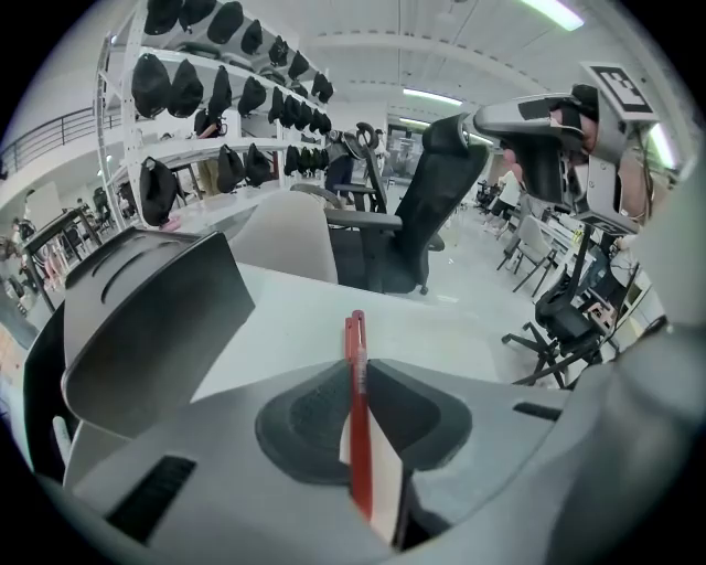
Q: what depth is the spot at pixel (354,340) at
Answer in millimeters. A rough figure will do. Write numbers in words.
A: One hundred seventeen millimetres.
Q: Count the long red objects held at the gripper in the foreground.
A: One.
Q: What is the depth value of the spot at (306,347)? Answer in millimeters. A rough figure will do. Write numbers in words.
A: One hundred twenty-two millimetres.
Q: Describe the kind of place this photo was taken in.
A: It is a large, bright indoor workspace with a pale floor and long ceiling lights.
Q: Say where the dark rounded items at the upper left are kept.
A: They are on the white shelving rack.
